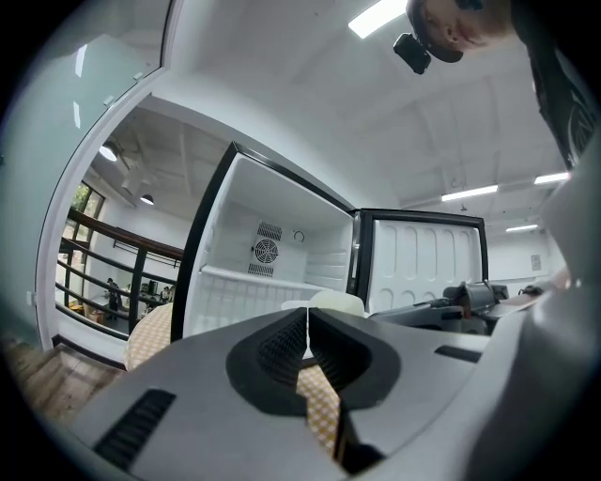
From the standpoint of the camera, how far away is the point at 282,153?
52.43 inches

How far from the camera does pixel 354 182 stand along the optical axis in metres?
2.159

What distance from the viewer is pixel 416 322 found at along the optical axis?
0.110 m

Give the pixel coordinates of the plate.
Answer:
[335,302]

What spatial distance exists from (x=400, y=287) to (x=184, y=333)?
46.6cm

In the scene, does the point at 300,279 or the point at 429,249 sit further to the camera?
the point at 300,279

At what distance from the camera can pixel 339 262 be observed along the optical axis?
417mm

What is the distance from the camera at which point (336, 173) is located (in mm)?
1880

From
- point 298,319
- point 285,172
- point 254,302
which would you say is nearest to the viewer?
point 298,319

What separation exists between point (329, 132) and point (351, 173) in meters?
0.748

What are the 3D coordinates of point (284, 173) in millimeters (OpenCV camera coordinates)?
(-40, -149, 298)

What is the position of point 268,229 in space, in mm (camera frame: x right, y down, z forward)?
(-117, -35, 477)

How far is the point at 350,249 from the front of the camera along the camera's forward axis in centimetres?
40.7

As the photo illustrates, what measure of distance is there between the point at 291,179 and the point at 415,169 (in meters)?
3.670

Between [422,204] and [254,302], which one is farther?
[422,204]

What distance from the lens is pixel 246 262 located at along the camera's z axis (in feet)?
1.392

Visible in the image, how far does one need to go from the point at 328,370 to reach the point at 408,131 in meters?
3.268

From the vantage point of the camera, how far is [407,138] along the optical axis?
1.935m
